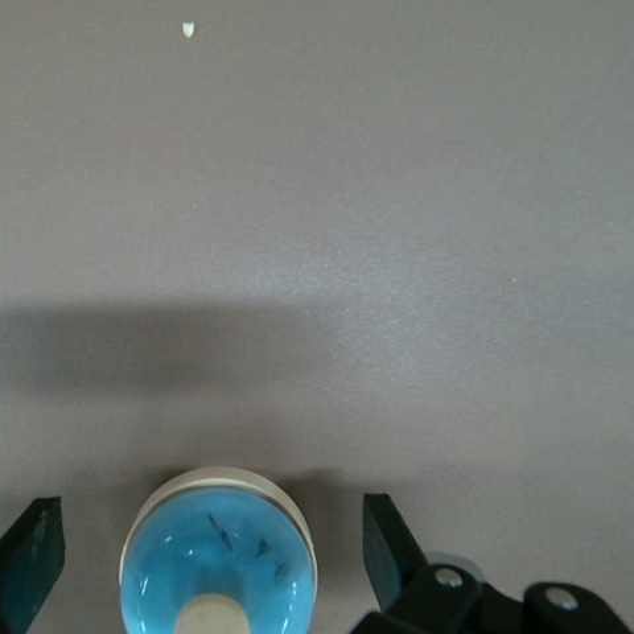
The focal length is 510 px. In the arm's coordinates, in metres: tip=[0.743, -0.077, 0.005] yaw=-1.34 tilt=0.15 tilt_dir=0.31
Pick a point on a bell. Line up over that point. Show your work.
Bell: pixel (218, 569)
Going straight down, the gripper lands at: (212, 505)
Offset right in the image ≈ 0.003 m
Offset up in the image ≈ -0.009 m
Image right, in the arm's axes = (cos(yaw), sin(yaw)) = (cos(-1.34), sin(-1.34)) = (0.229, -0.973)
Image up, in the arm's axes = (-sin(yaw), cos(yaw)) = (0.973, 0.229)
Move = offset right × image right + offset up × image up = 0.003 × (0.229, -0.973) + (-0.009) × (0.973, 0.229) = (-0.008, -0.005) m
Target = tip + move = (0.743, -0.077) + (-0.008, -0.005) = (0.735, -0.082) m
Length of the move = √((-0.008)² + (-0.005)²) = 0.009 m
Lined up to begin with (within 0.02 m)? 0.009 < 0.02, so yes
